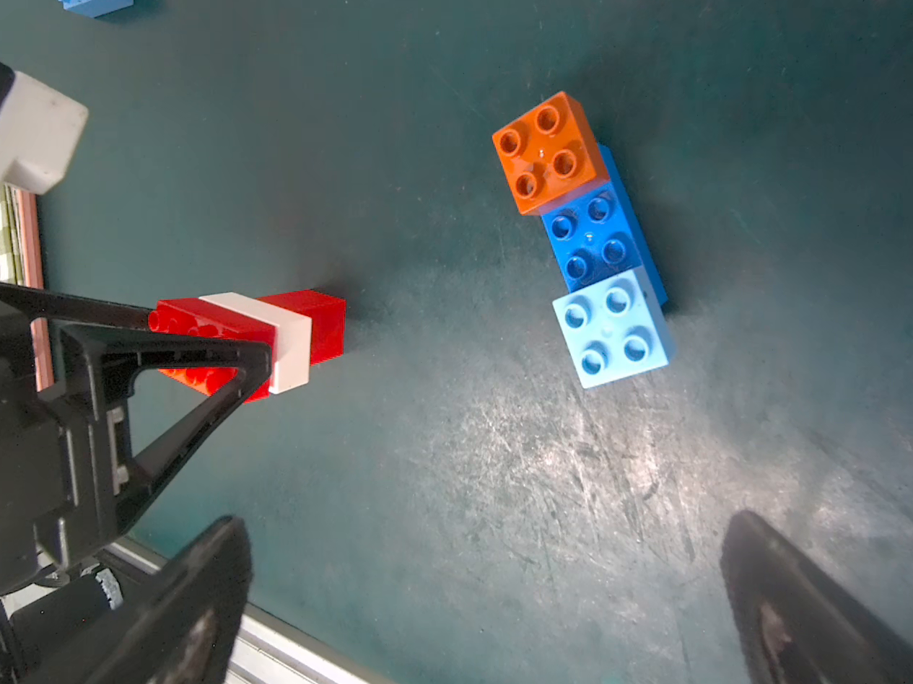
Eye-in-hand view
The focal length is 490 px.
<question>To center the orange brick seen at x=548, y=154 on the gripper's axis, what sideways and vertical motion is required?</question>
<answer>2.8 cm right / 4.5 cm up</answer>
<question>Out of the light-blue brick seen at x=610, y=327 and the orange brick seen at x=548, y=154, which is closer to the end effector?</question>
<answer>the light-blue brick</answer>
